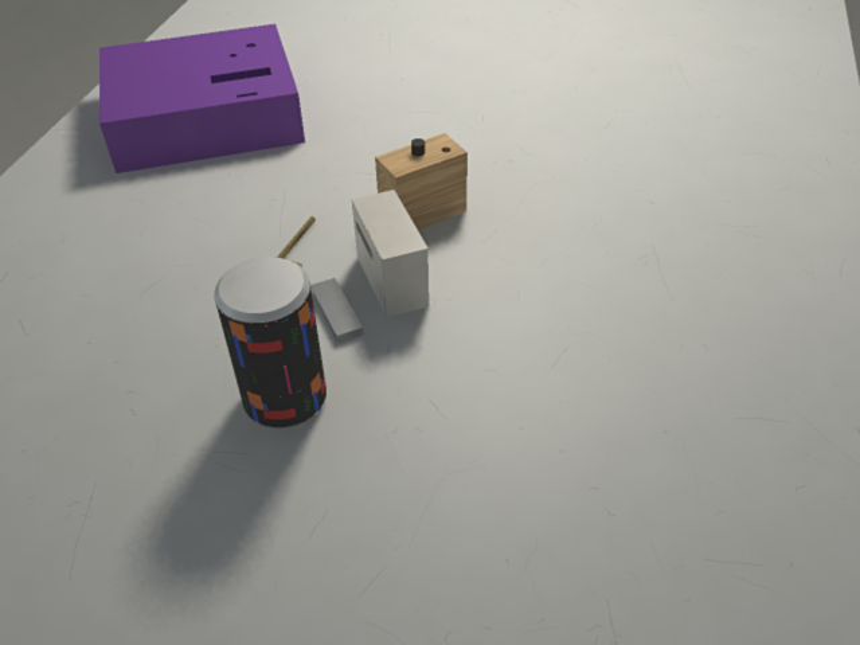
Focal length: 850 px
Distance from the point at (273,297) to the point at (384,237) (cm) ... 15.9cm
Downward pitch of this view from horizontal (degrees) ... 45°
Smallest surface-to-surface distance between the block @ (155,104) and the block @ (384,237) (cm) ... 20.6cm
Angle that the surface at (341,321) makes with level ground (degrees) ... 0°
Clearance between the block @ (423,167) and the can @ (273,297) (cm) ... 18.4cm
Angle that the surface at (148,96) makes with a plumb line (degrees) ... 90°
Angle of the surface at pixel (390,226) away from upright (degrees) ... 90°
